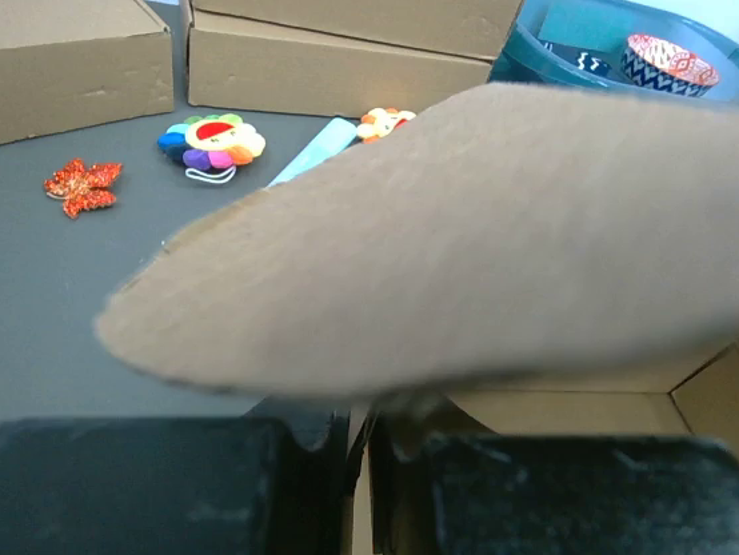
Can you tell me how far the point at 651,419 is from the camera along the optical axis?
1.050 feet

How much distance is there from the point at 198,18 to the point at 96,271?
21.0 centimetres

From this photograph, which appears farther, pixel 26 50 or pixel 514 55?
pixel 514 55

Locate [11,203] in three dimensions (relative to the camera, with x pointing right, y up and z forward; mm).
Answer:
(-211, 44, 298)

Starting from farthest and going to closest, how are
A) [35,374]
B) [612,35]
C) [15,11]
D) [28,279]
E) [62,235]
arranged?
[612,35], [15,11], [62,235], [28,279], [35,374]

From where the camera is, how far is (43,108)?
0.327 m

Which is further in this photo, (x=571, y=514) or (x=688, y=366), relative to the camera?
(x=688, y=366)

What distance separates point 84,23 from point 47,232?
14.7 centimetres

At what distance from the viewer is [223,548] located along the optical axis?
0.102 feet

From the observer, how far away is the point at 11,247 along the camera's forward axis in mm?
279

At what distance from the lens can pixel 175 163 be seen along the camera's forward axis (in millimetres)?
357

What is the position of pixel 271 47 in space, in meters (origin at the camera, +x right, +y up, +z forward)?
(-0.075, 0.176, 0.390)

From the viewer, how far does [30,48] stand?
30.1 centimetres

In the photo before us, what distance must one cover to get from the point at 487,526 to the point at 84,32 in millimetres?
390

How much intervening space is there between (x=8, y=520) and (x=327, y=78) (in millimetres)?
428

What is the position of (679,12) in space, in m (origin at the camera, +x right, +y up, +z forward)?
(0.404, 0.345, 0.671)

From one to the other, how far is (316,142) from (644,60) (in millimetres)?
440

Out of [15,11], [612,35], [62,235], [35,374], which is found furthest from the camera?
[612,35]

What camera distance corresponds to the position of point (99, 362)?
25.2 cm

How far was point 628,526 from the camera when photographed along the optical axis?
1.20 inches

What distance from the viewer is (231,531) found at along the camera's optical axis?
0.032m

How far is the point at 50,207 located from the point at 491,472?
0.341 metres
